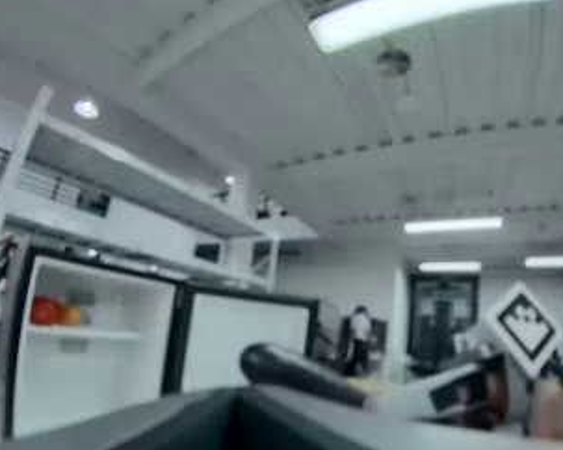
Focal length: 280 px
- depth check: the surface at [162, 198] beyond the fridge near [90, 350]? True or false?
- true
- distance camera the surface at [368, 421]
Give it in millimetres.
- It's 74 mm away.
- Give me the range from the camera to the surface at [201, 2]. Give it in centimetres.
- Estimated at 143.8 cm.
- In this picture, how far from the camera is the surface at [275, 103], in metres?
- 2.359 m.
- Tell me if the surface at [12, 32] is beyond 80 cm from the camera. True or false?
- true
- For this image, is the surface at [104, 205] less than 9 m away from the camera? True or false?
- true
